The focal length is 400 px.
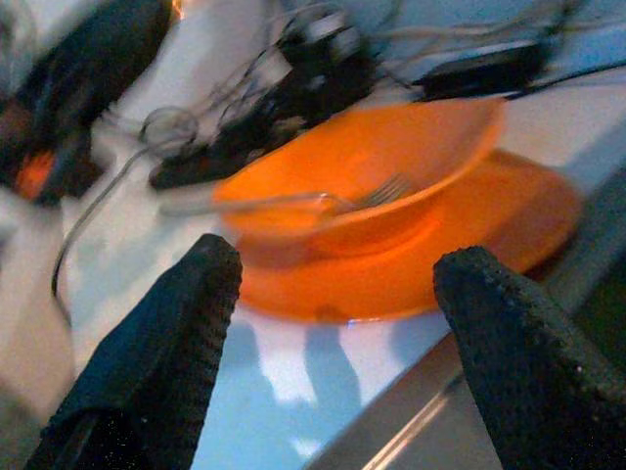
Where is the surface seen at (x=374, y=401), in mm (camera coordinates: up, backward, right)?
(-78, -179, 28)

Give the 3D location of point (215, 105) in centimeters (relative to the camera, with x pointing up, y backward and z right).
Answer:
(22.9, -71.4, -17.7)

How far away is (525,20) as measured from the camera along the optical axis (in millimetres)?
418

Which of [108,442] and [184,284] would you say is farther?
[184,284]

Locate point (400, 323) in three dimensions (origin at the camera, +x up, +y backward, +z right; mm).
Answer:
(-50, -210, 47)

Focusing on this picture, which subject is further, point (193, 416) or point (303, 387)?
point (303, 387)

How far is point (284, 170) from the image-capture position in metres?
0.330

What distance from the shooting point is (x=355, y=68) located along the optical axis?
602 mm

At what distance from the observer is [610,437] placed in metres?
0.053

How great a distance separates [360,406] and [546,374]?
5.26 inches

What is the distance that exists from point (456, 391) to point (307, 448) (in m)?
0.070

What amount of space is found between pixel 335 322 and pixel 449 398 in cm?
7.5

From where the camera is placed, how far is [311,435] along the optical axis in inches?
7.00

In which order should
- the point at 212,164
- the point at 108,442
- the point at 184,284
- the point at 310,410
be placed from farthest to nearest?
the point at 212,164
the point at 310,410
the point at 184,284
the point at 108,442

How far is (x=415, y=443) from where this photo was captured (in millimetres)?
156

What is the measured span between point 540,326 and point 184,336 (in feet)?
0.195

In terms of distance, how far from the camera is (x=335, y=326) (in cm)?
22.6

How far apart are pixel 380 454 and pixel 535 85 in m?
0.403

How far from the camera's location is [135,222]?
1.746 feet

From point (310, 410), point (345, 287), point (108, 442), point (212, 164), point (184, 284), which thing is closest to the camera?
point (108, 442)

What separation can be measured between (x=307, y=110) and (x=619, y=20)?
377mm

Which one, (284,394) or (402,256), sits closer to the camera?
(284,394)

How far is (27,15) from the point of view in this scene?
57.1 centimetres
